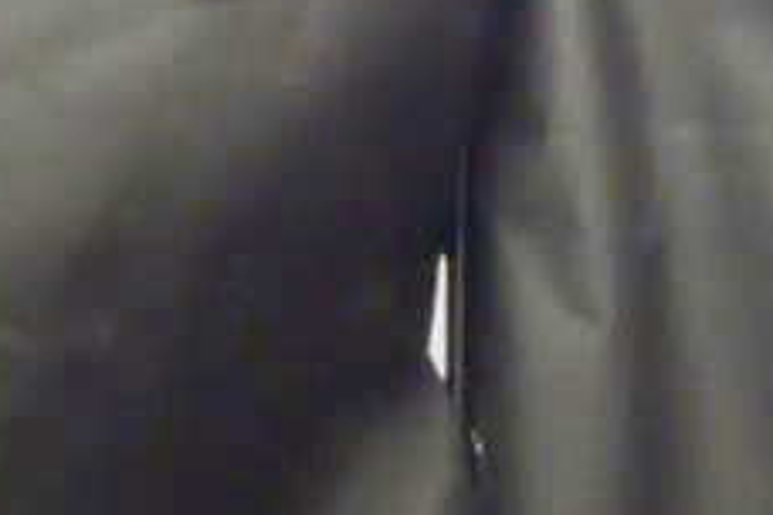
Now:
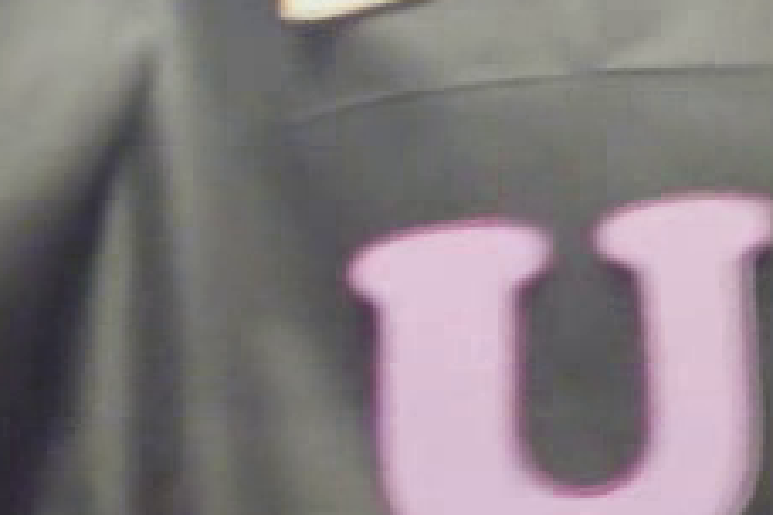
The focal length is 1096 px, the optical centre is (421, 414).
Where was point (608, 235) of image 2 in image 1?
out of view
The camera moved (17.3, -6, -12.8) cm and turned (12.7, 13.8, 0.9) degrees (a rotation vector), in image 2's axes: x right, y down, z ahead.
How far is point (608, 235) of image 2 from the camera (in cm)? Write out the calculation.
In image 1: out of view, so can't triangulate
Estimated depth ≈ 78.0 cm
